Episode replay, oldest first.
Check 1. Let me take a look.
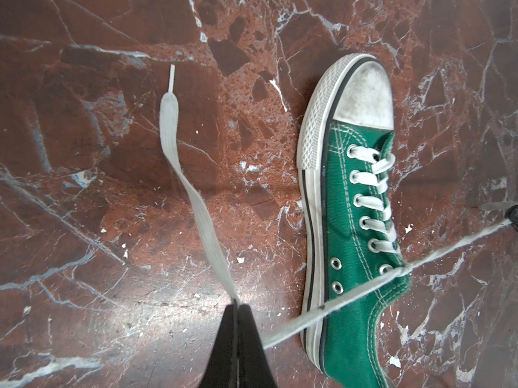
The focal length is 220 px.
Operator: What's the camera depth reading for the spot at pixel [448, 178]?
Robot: Roughly 0.314 m
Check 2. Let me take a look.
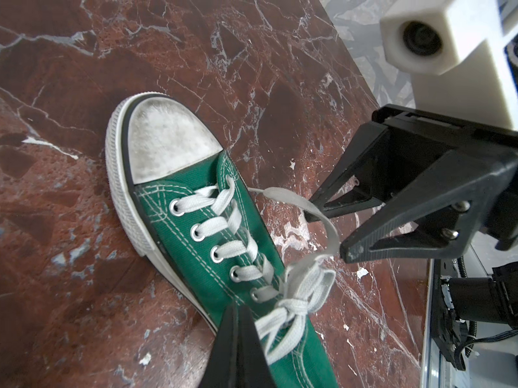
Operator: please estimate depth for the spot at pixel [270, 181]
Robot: Roughly 0.236 m
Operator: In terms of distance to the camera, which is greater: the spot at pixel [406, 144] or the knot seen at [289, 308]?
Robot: The spot at pixel [406, 144]
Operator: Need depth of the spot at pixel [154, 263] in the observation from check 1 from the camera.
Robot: Roughly 0.149 m
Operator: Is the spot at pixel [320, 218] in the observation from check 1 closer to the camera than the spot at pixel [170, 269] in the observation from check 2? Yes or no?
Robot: No
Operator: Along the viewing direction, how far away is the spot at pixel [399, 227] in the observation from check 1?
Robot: Roughly 0.274 m
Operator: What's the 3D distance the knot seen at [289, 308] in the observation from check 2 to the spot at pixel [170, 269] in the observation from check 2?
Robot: Roughly 0.070 m
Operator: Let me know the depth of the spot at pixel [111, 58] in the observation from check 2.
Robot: Roughly 0.161 m
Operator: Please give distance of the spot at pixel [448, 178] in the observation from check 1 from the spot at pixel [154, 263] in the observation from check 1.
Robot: Roughly 0.367 m
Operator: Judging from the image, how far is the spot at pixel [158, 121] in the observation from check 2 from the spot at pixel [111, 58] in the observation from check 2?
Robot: Roughly 0.088 m
